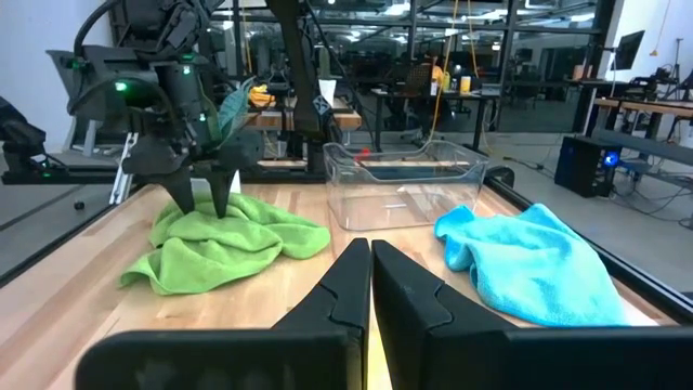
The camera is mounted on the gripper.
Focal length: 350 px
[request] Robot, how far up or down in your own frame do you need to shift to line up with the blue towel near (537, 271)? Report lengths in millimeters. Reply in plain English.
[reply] Move 175 millimeters down.
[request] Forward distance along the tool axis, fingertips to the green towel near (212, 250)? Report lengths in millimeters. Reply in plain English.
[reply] Around 271 millimeters to go.
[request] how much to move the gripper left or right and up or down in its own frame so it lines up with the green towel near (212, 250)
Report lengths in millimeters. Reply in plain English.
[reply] Move 168 millimeters left and 153 millimeters down.
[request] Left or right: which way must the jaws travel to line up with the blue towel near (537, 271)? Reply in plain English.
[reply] Right, judging by the image.
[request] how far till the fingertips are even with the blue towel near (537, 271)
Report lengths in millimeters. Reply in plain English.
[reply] Estimated 261 millimeters.
